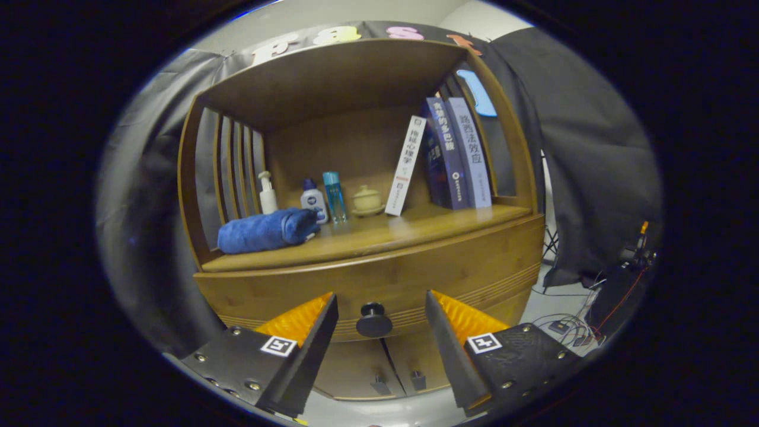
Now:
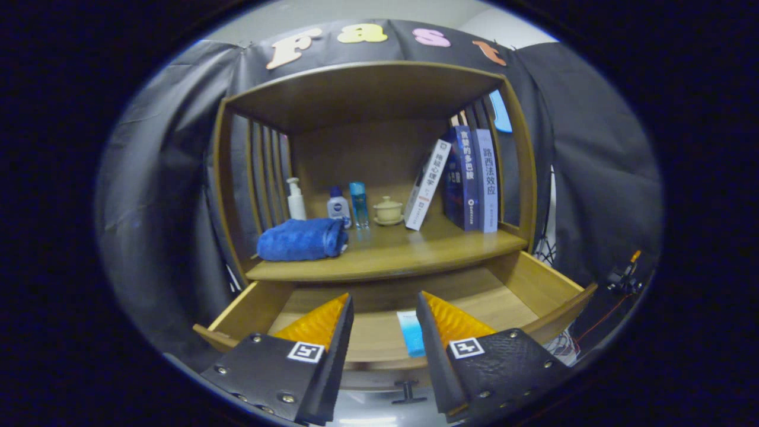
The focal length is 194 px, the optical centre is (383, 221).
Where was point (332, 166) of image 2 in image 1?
[307, 160]
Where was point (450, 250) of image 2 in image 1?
[435, 225]
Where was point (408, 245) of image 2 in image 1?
[386, 227]
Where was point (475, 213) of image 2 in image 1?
[463, 188]
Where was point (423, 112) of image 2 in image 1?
[396, 97]
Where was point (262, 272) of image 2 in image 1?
[218, 263]
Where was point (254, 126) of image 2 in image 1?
[224, 120]
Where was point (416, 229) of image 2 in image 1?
[397, 214]
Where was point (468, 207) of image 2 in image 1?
[453, 181]
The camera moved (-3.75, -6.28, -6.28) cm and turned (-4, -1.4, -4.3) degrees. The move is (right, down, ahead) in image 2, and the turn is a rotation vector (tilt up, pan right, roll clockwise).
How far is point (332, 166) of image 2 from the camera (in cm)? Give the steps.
Match in image 1: (307, 160)
Lens distortion: too large to triangulate
Depth ≈ 57.4 cm
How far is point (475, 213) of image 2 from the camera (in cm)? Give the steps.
Match in image 1: (463, 188)
Lens distortion: too large to triangulate
Depth ≈ 39.6 cm
